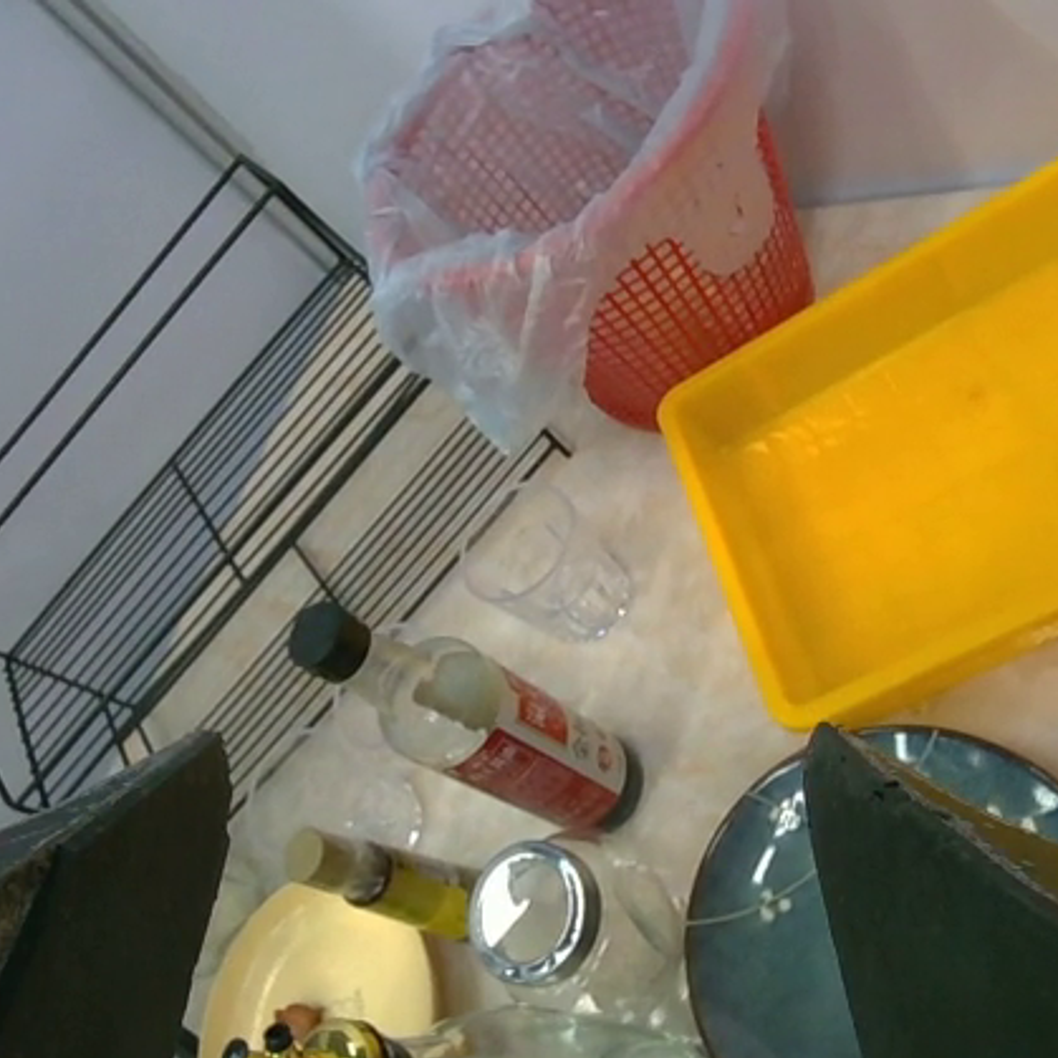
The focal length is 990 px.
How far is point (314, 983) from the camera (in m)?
0.662
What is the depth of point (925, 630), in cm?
53.9
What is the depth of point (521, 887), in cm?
49.2
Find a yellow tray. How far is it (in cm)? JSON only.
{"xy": [945, 468], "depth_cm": 57.2}
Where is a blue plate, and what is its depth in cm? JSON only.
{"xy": [761, 958], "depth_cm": 50.3}
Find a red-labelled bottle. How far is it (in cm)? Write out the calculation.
Location: (458, 713)
Edge pixels: (437, 769), (491, 660)
Apparent span = sqrt((491 - 437)^2 + (769 - 660)^2) = 122 px
True span ≈ 5.9 cm
Distance from the camera = focal length * true span / apparent span = 990 * 5.9 / 122 = 47.9 cm
